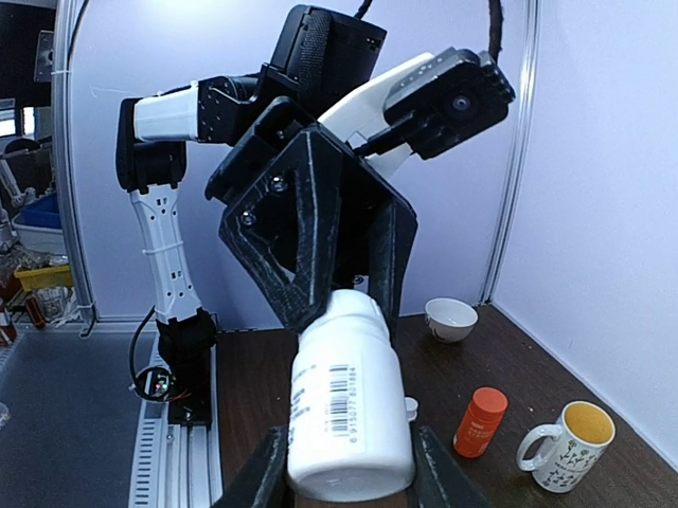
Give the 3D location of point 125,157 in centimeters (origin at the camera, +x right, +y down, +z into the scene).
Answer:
(-28.3, -12.3, 39.6)

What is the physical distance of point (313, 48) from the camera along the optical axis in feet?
0.646

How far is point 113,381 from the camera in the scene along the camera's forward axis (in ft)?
1.690

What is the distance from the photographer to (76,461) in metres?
0.350

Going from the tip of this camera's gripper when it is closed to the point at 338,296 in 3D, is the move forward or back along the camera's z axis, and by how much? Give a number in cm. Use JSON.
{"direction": "forward", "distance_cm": 2.4}

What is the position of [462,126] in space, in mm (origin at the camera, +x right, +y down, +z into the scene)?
(52, -55, 146)

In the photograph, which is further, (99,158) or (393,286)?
(99,158)

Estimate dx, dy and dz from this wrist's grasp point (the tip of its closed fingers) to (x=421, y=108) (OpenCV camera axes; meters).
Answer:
(0.031, -0.115, 0.050)

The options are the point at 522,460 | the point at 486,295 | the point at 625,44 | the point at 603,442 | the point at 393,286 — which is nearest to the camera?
the point at 393,286

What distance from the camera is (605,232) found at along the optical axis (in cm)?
60.3

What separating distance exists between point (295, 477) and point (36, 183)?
1295mm

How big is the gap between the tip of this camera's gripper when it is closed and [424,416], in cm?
51.8

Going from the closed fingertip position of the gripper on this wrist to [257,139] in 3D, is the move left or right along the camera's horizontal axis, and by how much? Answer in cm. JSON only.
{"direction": "left", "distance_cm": 4.1}

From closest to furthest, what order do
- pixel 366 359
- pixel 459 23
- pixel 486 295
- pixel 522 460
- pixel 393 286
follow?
1. pixel 366 359
2. pixel 393 286
3. pixel 522 460
4. pixel 459 23
5. pixel 486 295

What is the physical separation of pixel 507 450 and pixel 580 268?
0.430 meters

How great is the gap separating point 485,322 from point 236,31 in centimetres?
83.9

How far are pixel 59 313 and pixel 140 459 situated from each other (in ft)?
1.532

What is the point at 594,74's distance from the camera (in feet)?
1.884

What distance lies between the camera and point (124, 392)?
1.645 ft

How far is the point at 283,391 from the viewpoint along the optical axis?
575 mm

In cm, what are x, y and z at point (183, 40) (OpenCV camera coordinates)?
(-28.8, -37.9, 52.6)

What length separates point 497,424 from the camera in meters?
0.432

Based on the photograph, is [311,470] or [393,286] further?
[393,286]

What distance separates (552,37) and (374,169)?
2.723 ft

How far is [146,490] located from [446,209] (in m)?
0.810

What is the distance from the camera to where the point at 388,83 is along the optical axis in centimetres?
15.5

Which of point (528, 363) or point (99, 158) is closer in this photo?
point (99, 158)
